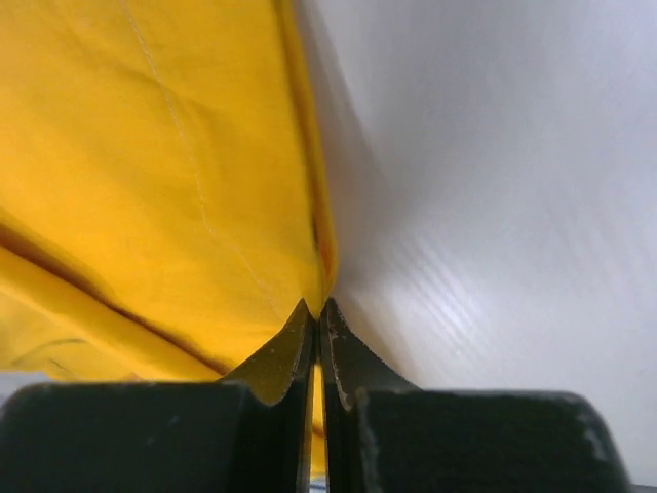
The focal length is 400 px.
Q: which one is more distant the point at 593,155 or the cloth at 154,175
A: The cloth at 154,175 is the farther one.
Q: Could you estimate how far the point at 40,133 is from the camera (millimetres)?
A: I'd say 127 millimetres.
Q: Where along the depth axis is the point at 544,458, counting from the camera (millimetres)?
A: Estimated at 30 millimetres.
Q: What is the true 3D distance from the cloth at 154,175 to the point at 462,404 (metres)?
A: Just about 0.124 metres.
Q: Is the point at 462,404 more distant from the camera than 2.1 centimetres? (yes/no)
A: Yes
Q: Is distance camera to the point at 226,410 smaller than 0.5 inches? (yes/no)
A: No
